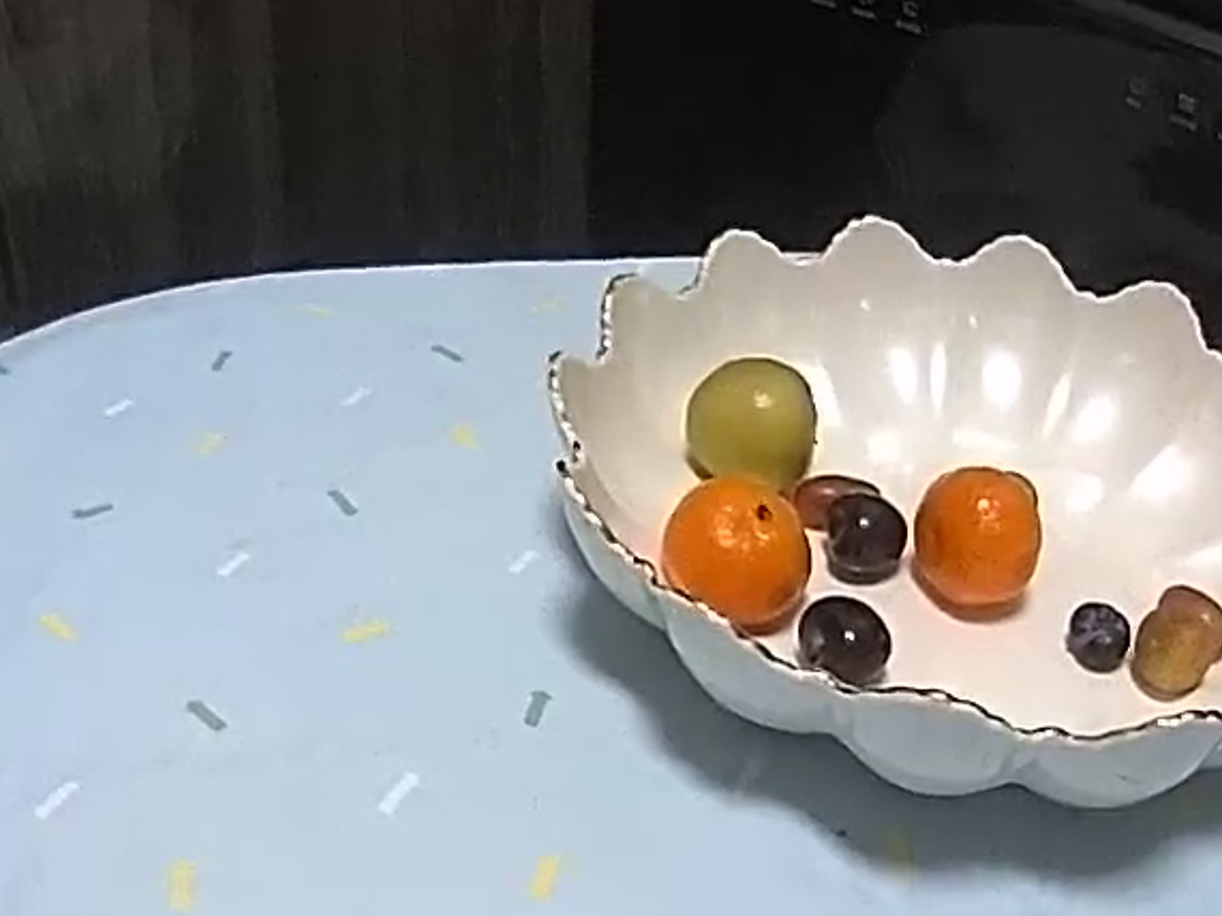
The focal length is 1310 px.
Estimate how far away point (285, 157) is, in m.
0.734
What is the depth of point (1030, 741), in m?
0.292
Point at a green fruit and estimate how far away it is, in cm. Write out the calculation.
Location: (745, 420)
Edge pixels: (687, 407), (813, 431)
Size in the image = √((813 - 687)² + (431 - 407)²) = 128 px
Real size ≈ 4.4 cm
Distance from the camera = focal length × real size / size in the image = 1310 × 4.4 / 128 = 45.0 cm
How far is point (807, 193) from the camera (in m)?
0.735
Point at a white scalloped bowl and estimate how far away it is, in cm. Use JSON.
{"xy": [1173, 459], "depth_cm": 44.2}
